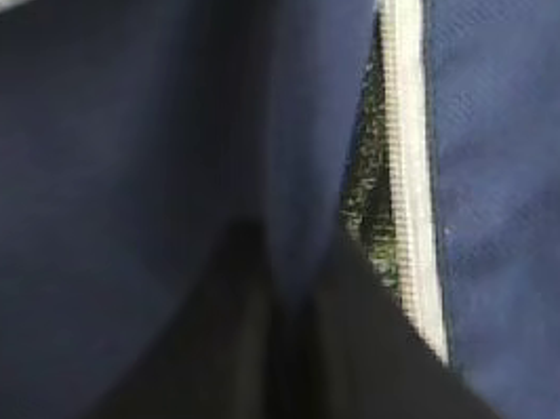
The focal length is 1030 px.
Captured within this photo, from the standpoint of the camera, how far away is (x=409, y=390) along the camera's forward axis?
0.279ft

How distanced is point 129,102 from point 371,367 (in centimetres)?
4.6

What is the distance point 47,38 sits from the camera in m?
0.12

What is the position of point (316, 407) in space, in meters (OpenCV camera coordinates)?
(0.003, 0.016, 0.090)

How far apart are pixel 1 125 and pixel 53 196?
0.034ft

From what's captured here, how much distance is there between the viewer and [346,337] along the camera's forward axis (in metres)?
0.09

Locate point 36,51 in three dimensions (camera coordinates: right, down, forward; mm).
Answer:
(-28, -18, 116)

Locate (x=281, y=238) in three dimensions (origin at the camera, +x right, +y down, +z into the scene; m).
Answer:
(0.000, 0.003, 0.111)

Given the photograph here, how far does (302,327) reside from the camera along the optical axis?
101 mm

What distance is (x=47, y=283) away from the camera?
0.13 meters

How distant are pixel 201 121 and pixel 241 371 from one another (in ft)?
0.13

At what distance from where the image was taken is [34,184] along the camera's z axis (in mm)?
122

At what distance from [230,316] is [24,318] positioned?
1.64 inches

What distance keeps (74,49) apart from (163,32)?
0.01 metres

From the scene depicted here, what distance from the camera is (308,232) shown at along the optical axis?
0.11m

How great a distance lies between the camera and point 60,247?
0.408 feet

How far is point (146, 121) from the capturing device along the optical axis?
0.12m
